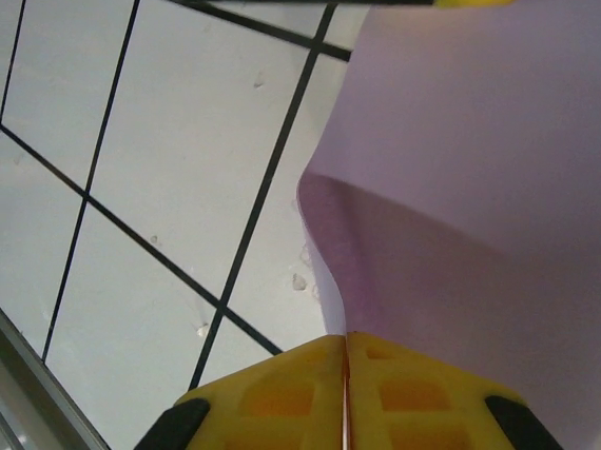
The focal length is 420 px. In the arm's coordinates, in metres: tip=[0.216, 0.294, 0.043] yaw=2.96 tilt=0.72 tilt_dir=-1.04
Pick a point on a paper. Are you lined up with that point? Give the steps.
Paper: pixel (504, 155)
Where the gripper would land if it went straight down: (400, 323)
Gap right in the picture ≈ 0.031 m
Gap up in the picture ≈ 0.045 m
Picture right, in the arm's axes = (cos(yaw), sin(yaw)) = (cos(2.96), sin(2.96)) = (-0.984, 0.181)
Picture up, in the arm's axes = (-sin(yaw), cos(yaw)) = (-0.181, -0.984)
Move = gap right * picture right + gap up * picture up = 0.031 * (-0.984, 0.181) + 0.045 * (-0.181, -0.984) = (-0.039, -0.039) m
Goal = tip + move = (0.216, 0.294) + (-0.039, -0.039) = (0.177, 0.255) m
Distance to move = sqrt((-0.039)^2 + (-0.039)^2) = 0.055 m
Lined up (within 0.02 m)? 0.055 >= 0.02, so no
